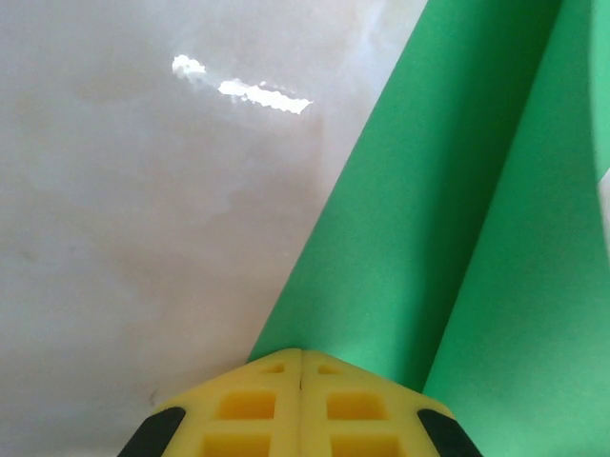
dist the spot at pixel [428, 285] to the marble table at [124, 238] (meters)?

I'd say 0.074 m.

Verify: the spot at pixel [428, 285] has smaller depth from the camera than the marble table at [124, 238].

no

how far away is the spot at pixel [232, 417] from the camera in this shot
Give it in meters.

Depth: 0.072 m.

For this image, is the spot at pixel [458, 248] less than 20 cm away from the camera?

yes

